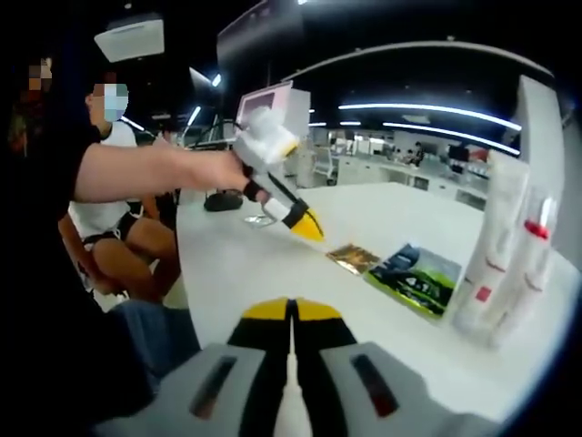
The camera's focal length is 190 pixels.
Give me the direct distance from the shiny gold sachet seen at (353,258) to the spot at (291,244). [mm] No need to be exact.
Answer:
100
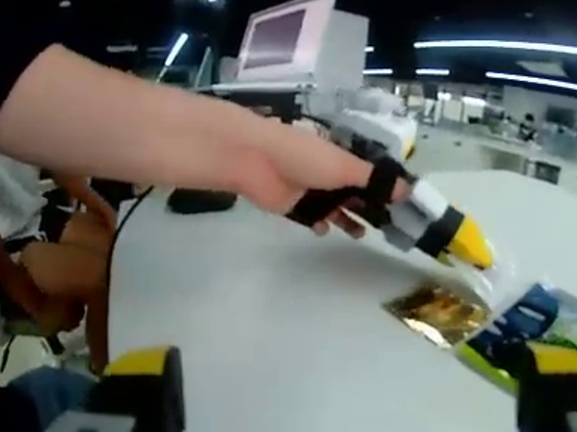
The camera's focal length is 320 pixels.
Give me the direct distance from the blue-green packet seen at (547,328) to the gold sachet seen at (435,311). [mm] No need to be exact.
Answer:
96
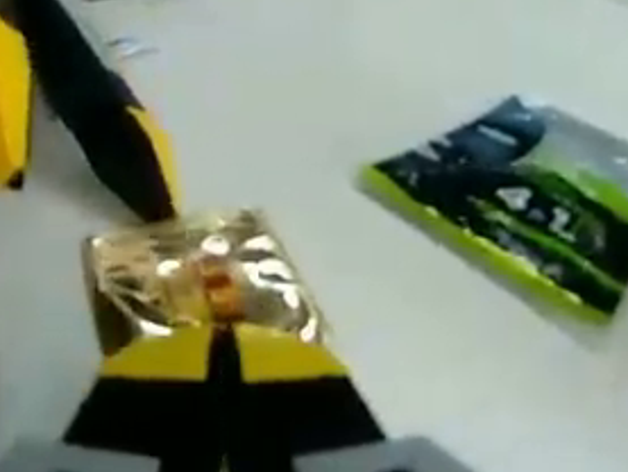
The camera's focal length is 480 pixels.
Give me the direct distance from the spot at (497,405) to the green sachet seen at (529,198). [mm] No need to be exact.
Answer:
102
